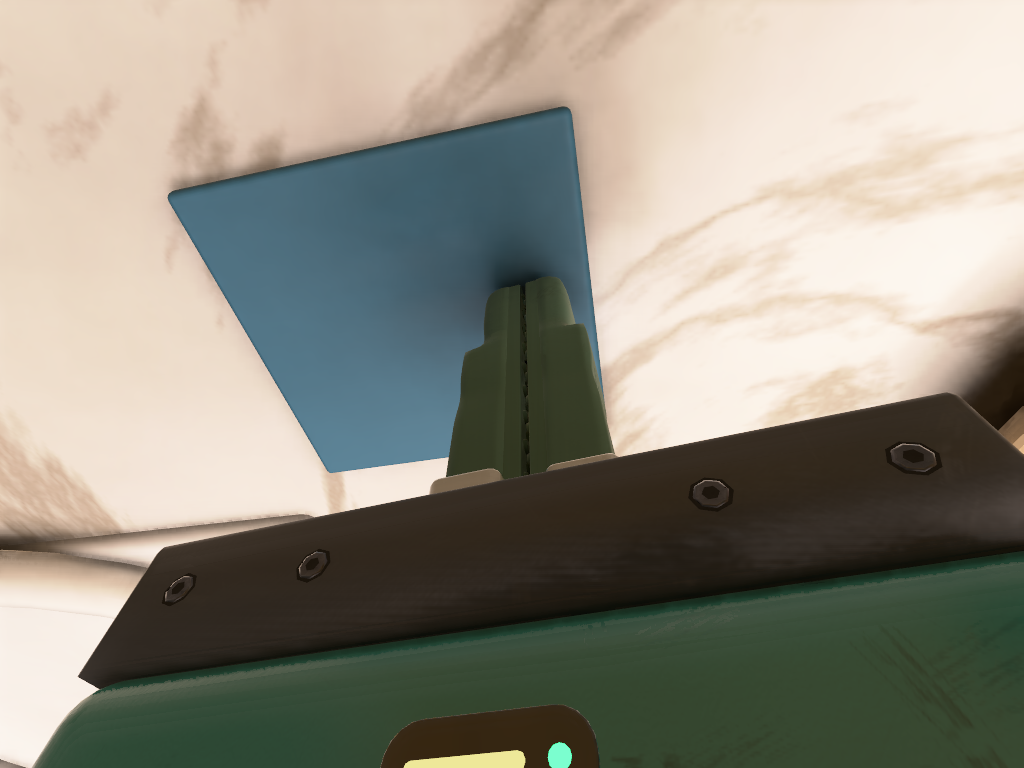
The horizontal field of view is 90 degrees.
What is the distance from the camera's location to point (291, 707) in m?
0.052

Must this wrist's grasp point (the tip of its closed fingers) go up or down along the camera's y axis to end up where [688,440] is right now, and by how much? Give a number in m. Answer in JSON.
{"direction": "down", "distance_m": 0.043}

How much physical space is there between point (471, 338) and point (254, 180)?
0.239ft

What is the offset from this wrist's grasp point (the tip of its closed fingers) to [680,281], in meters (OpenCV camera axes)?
(0.045, -0.010, 0.005)

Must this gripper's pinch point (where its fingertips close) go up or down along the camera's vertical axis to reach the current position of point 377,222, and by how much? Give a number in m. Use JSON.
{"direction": "up", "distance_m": 0.023}

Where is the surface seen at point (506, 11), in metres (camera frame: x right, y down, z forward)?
(-0.001, -0.084, 0.116)

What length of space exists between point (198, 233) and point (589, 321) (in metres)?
0.115

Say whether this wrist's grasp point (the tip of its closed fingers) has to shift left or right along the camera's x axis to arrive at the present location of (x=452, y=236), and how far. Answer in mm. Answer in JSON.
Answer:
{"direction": "left", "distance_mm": 22}

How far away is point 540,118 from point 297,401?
12.1 cm

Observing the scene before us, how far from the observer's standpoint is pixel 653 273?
0.506 ft

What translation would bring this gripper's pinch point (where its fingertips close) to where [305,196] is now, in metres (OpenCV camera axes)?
(-0.061, -0.029, -0.014)

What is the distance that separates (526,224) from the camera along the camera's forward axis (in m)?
0.141

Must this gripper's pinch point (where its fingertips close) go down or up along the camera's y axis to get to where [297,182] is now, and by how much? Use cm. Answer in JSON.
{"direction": "up", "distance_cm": 3.2}

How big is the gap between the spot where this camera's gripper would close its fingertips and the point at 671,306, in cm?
4.5

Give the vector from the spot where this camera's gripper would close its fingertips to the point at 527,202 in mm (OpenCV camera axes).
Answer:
(-2, -27, -14)

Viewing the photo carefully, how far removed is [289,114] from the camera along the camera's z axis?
5.10 inches

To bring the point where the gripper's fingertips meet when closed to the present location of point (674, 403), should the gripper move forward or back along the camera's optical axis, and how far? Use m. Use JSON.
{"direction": "forward", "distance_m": 0.033}

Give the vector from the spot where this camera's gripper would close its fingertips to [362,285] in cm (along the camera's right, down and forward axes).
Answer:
(-5.0, -0.8, 0.1)

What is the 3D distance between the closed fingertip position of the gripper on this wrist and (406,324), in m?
0.040

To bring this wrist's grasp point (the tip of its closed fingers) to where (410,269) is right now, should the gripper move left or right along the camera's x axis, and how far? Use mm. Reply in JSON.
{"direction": "left", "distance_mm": 35}
